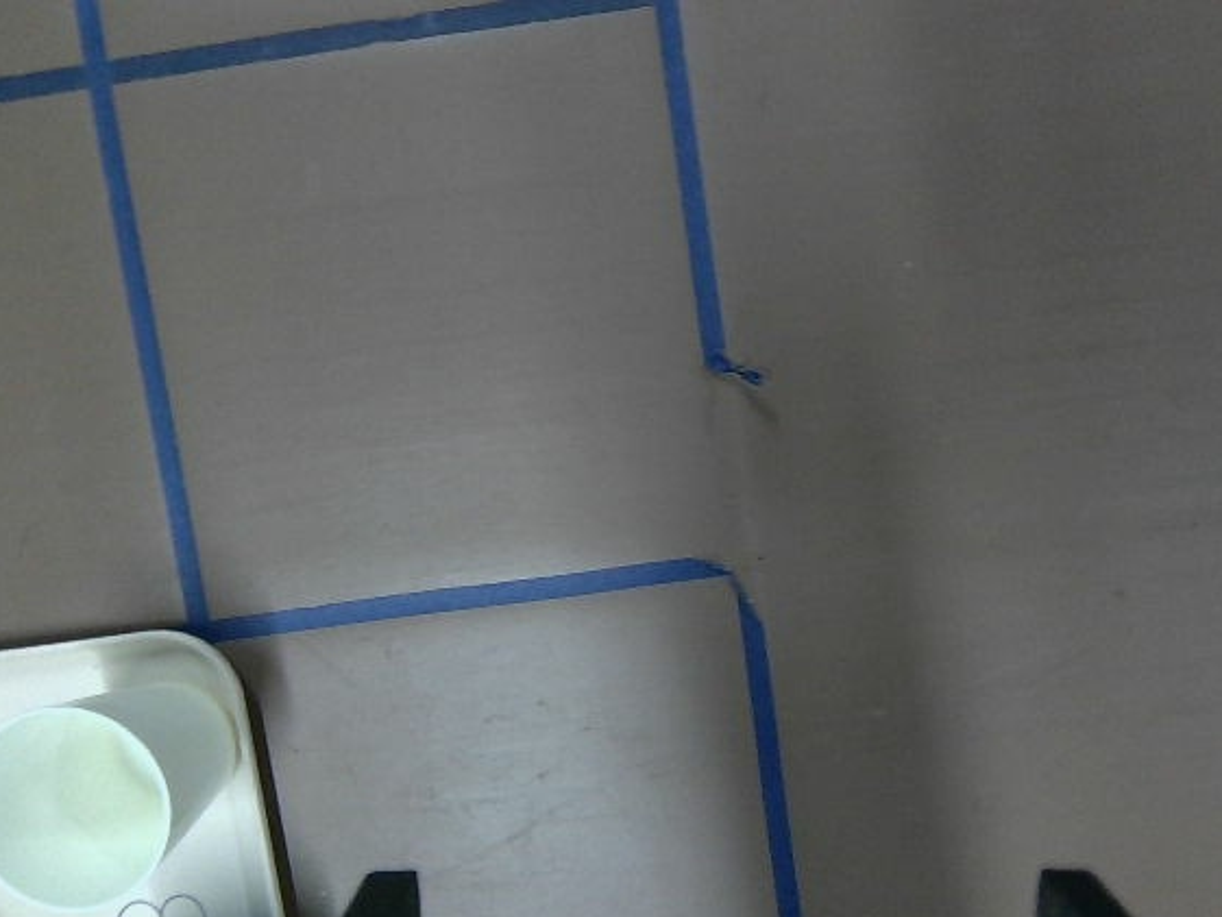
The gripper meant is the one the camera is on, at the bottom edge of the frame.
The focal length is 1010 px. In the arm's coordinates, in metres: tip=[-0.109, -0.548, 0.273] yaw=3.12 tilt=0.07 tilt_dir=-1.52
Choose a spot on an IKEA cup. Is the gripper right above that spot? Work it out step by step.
IKEA cup: at (83, 789)
Where the gripper would land: (696, 629)
Offset right in the image ≈ -0.275 m
Offset up in the image ≈ -0.068 m
Image right, in the arm's axes = (cos(yaw), sin(yaw)) = (cos(3.12), sin(3.12)) = (-1.000, 0.022)
Image up, in the arm's axes = (-sin(yaw), cos(yaw)) = (-0.022, -1.000)
Move = offset right × image right + offset up × image up = -0.275 × (-1.000, 0.022) + (-0.068) × (-0.022, -1.000) = (0.276, 0.062) m
Goal = tip + move = (-0.109, -0.548) + (0.276, 0.062) = (0.167, -0.486) m
Length of the move = √(0.276² + 0.062²) = 0.283 m
Lined up (within 0.02 m)? 0.283 ≥ 0.02, so no
